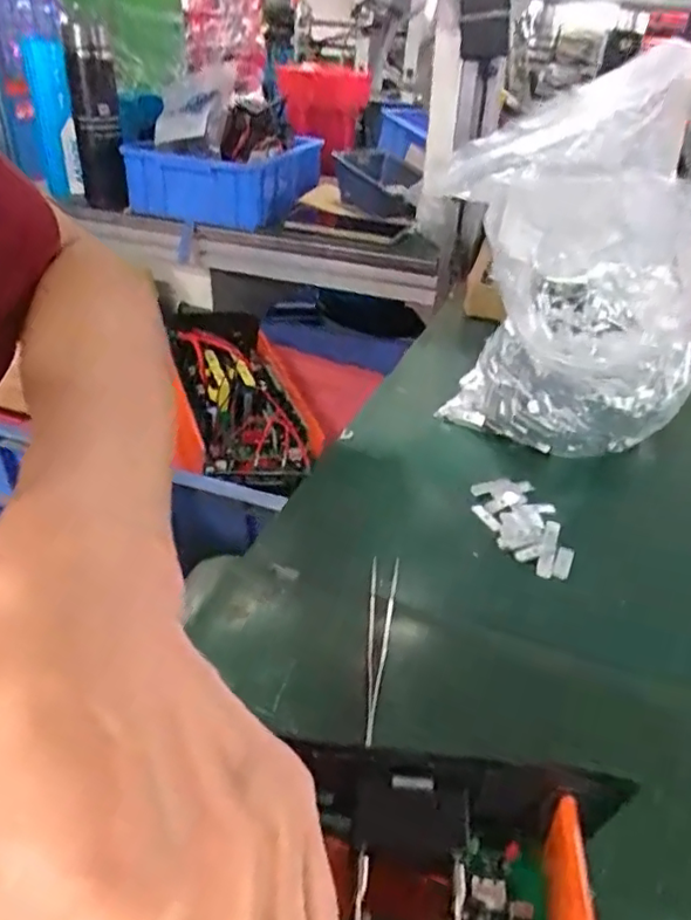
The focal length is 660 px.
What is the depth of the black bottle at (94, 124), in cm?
85.3
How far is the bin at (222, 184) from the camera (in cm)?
94.2
